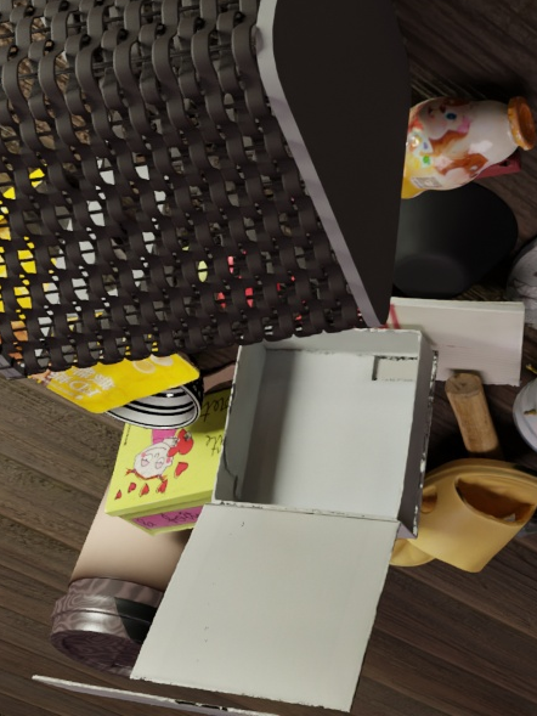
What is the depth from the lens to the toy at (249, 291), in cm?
95.5
